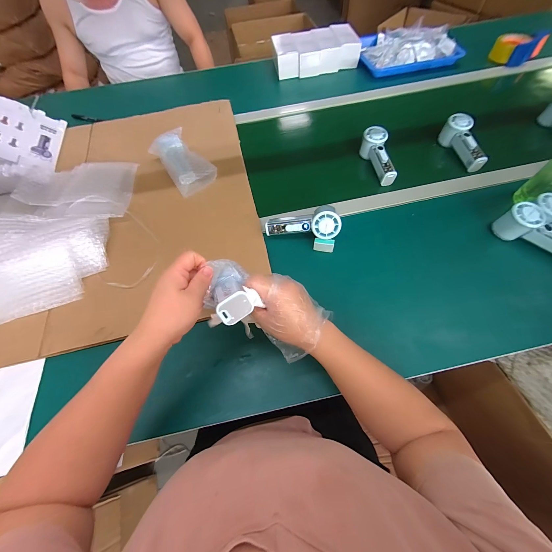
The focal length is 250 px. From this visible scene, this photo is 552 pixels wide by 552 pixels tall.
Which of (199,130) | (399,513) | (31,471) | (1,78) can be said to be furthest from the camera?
(1,78)

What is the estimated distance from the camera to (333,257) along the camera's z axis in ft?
2.944

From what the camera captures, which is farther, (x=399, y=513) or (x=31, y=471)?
(x=31, y=471)

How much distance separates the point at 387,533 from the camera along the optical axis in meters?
0.194

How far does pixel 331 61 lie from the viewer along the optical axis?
0.845 meters

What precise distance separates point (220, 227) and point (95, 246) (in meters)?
0.261

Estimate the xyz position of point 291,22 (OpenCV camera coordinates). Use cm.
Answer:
(9.0, -148.3, 145.1)

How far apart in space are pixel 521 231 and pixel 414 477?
0.494m

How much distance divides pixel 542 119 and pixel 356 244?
1.983 feet

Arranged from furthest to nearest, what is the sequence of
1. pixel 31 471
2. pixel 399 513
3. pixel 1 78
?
pixel 1 78, pixel 31 471, pixel 399 513

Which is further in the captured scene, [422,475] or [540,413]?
[540,413]

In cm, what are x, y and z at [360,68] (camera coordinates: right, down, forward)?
(29.4, -72.2, 86.4)

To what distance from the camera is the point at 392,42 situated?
879mm

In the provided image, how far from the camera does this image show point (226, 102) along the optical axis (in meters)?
0.791

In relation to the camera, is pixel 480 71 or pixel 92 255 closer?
pixel 92 255

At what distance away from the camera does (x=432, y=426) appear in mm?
310

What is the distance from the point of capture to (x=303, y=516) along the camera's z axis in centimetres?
21.2

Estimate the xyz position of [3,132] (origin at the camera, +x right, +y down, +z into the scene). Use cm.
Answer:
(-70.7, -37.2, 64.3)

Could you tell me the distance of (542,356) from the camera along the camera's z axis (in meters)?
0.592

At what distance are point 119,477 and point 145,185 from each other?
1106 mm

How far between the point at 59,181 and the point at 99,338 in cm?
44.5

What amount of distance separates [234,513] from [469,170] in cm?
78.3

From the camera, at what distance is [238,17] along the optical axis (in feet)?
5.513
